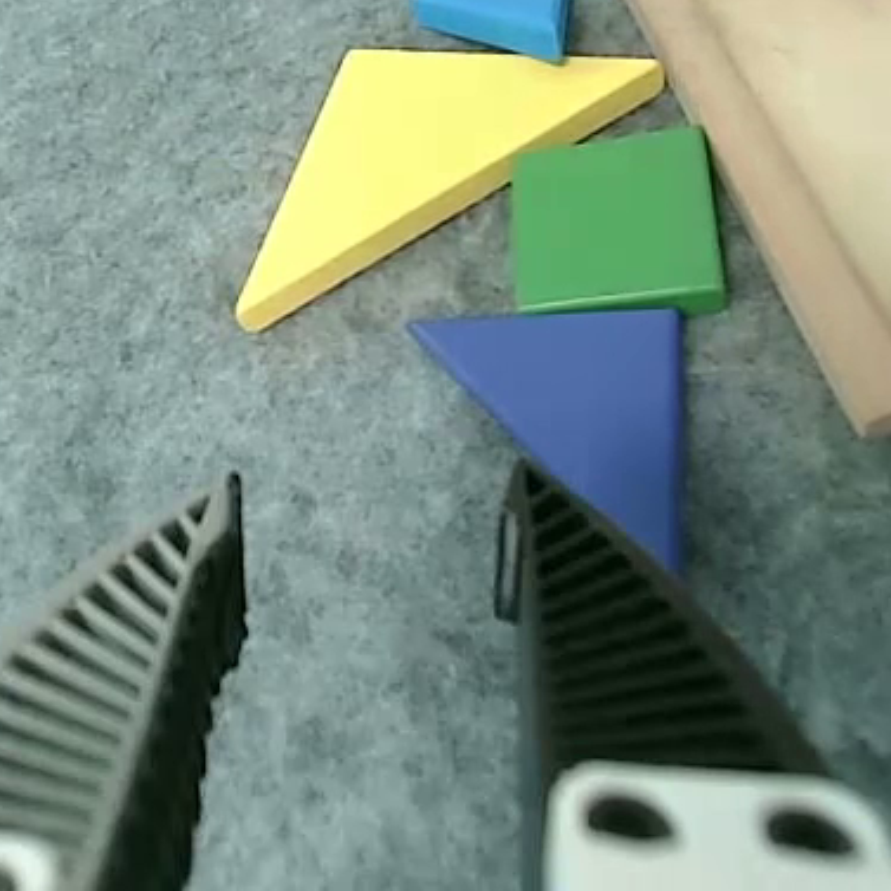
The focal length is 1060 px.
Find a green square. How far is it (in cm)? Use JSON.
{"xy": [615, 230], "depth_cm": 17.8}
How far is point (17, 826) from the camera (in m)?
0.076
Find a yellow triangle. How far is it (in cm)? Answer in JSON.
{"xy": [417, 135], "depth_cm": 20.4}
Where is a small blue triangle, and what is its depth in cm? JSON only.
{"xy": [516, 15], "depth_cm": 20.3}
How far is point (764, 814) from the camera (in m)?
0.073
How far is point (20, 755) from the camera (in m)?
0.082
